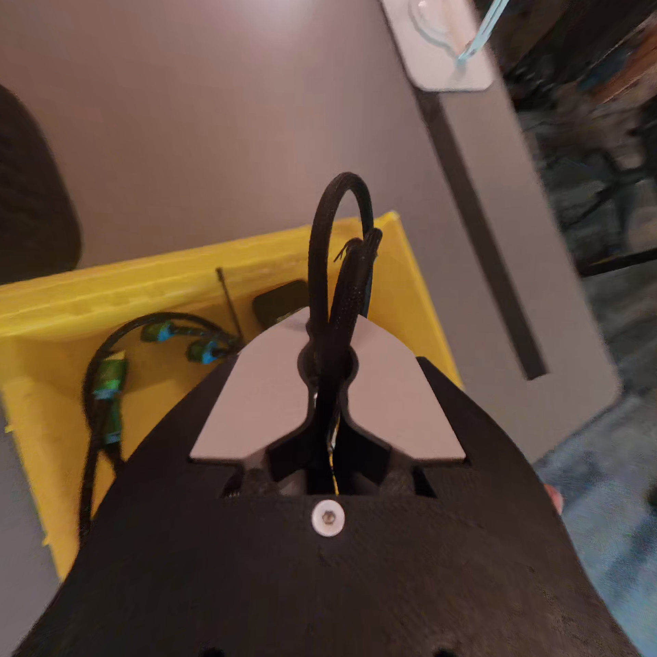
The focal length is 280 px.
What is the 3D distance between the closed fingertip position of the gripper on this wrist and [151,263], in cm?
11.1

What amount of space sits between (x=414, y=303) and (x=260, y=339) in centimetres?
16.4

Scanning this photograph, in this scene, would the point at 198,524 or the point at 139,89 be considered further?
the point at 139,89

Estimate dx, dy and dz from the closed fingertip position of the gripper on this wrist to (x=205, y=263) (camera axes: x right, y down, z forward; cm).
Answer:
(-8.3, -3.5, 4.1)

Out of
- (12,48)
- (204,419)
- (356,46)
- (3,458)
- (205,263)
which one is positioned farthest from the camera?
(356,46)

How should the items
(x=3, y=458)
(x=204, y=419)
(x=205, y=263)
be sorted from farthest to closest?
(x=3, y=458)
(x=205, y=263)
(x=204, y=419)

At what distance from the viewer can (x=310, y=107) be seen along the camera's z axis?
1.095 ft

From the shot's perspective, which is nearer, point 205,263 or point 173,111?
point 205,263

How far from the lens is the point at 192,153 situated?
0.927ft

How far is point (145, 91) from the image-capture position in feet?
0.902

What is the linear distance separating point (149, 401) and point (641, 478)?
237.9 cm

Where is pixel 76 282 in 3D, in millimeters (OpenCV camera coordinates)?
(-141, -26, 154)

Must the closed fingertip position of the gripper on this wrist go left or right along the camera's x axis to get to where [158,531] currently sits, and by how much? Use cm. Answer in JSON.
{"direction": "left", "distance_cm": 3.1}

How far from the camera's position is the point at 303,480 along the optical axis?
11.1 centimetres

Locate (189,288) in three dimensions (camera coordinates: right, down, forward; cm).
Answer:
(-10.8, -3.1, 21.3)

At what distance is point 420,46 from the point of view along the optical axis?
0.401m

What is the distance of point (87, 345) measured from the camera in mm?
229

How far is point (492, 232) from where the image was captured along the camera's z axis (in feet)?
1.322

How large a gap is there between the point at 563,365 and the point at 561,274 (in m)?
0.145

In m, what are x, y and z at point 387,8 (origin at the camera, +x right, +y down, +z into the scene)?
(0.084, -0.454, 0.391)

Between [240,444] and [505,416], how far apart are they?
40.0 cm

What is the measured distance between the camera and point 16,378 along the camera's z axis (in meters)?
0.177

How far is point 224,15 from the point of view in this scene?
0.313 metres

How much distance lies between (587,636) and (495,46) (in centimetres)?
243.5

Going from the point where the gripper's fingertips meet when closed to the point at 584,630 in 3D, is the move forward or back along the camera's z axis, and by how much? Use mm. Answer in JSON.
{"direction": "back", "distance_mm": 105}

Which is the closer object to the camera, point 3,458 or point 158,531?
point 158,531

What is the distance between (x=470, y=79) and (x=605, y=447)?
1.907m
